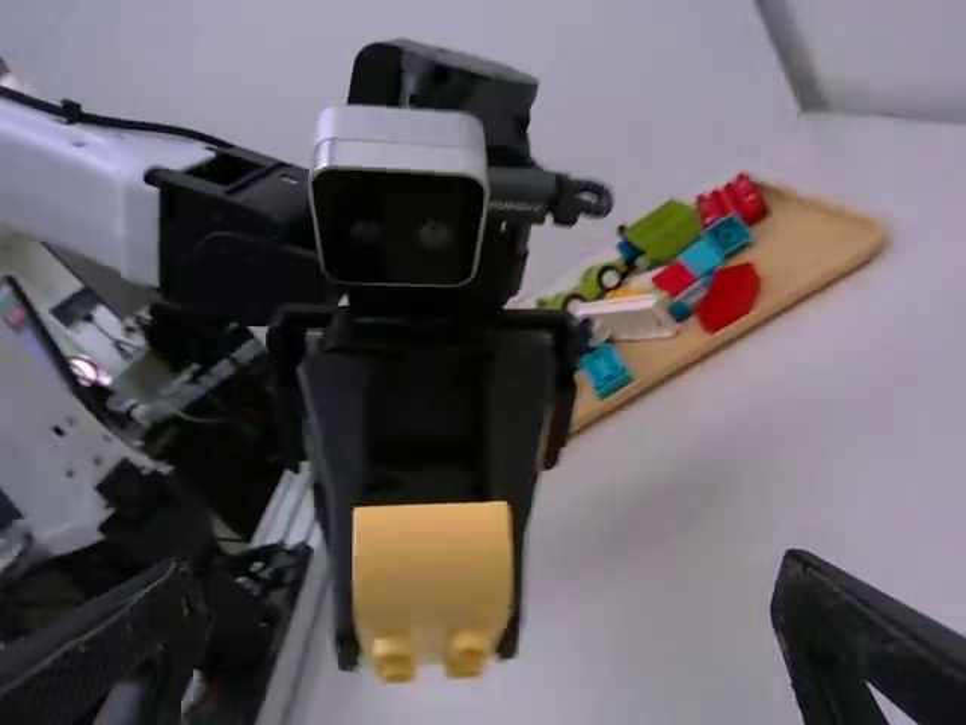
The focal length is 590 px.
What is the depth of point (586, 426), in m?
0.499
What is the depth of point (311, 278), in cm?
24.2
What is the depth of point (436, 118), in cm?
14.6
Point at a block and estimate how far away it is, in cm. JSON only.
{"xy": [435, 568], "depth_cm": 11.7}
